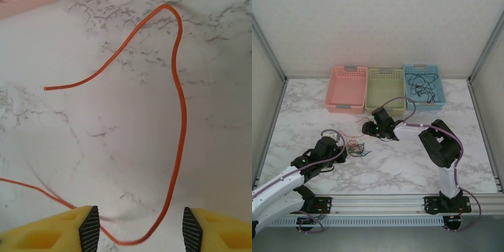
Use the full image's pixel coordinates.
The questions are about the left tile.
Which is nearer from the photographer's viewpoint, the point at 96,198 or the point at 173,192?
the point at 173,192

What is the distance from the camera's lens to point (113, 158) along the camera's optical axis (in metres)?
0.13

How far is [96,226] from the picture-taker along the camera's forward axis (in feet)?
0.29

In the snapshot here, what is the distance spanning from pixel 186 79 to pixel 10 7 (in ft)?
0.54

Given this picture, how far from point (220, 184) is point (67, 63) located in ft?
0.42

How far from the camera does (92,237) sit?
0.276ft

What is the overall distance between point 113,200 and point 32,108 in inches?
4.28

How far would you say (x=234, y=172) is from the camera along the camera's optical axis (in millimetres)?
90

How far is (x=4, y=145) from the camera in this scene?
0.730 feet

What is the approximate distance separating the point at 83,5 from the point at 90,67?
4.3 centimetres

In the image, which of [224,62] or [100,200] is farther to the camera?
[100,200]

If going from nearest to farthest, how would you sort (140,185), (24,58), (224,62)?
(224,62) < (140,185) < (24,58)

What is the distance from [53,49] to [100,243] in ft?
0.47

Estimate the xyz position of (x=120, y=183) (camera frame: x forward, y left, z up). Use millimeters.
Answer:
(130, 3, -33)

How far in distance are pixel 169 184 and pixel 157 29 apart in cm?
7.9

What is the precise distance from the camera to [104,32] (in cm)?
14.0

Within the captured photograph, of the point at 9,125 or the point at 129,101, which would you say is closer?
the point at 129,101

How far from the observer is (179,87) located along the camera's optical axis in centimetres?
10.7

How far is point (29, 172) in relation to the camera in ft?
0.63

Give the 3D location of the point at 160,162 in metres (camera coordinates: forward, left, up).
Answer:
(0.113, -0.018, -0.019)

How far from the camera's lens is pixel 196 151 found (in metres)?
0.10

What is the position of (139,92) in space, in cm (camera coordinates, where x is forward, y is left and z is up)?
(12.2, -0.8, 1.8)

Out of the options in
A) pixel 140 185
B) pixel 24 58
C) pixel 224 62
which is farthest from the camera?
pixel 24 58
